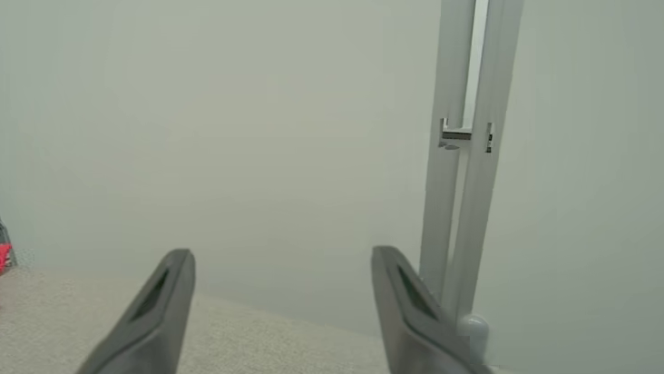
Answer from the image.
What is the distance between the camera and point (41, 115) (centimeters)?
82 centimeters
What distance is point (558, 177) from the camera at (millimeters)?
548 millimeters
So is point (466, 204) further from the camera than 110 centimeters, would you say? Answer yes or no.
No
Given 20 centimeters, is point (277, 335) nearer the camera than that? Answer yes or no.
No
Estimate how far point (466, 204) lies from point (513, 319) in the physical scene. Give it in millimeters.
167 millimeters
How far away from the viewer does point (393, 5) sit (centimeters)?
56 centimeters
